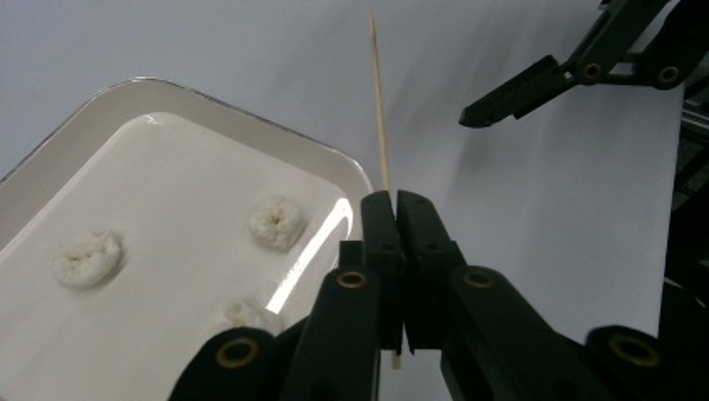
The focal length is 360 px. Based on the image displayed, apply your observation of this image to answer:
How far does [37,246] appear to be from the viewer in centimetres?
15.7

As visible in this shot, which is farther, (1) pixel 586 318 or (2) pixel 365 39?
(2) pixel 365 39

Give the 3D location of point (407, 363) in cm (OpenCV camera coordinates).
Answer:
(2.1, 6.3, 13.9)

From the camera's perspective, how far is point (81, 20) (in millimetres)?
225

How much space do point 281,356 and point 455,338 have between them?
0.032m

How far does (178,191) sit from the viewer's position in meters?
0.170

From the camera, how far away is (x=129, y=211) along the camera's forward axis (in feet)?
0.540

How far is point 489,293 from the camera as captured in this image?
0.206 feet

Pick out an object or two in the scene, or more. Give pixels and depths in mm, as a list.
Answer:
- thin wooden skewer (380,109): 191 mm

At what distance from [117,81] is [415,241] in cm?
20.7

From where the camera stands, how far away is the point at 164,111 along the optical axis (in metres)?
0.187

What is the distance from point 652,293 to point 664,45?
100 mm

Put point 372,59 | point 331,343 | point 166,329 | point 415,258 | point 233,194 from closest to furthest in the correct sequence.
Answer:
point 331,343 → point 415,258 → point 166,329 → point 233,194 → point 372,59

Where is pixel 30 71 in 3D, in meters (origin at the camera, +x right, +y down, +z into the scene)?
(-0.184, -0.074, 0.206)

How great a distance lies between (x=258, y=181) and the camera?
0.565 ft

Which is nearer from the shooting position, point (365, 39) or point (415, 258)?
point (415, 258)

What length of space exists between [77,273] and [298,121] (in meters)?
0.118

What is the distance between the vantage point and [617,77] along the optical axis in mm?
126
